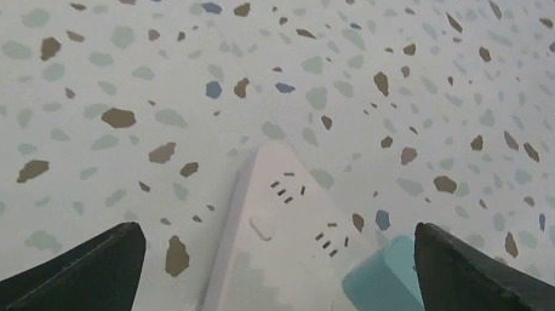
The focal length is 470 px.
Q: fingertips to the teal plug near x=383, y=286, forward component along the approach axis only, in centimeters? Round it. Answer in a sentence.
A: Looking down the gripper's axis, the fingertips are behind the teal plug near x=383, y=286 by 3 cm.
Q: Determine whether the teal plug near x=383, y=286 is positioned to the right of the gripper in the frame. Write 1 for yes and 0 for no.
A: 1
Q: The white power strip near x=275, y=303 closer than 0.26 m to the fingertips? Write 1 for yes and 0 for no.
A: 1
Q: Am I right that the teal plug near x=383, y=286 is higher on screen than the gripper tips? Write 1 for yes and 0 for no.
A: 0.
